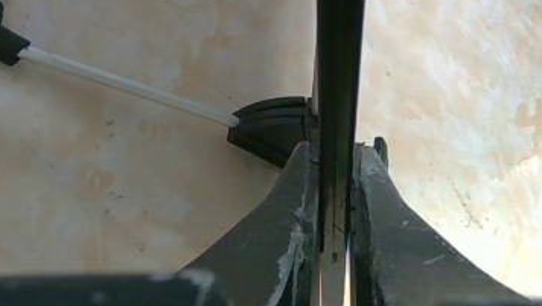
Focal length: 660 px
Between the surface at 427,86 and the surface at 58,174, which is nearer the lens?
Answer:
the surface at 58,174
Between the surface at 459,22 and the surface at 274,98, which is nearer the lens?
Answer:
the surface at 274,98
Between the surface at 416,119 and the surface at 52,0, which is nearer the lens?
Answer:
the surface at 52,0
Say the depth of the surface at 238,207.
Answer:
0.261 meters
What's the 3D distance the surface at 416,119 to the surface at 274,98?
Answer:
0.112 meters
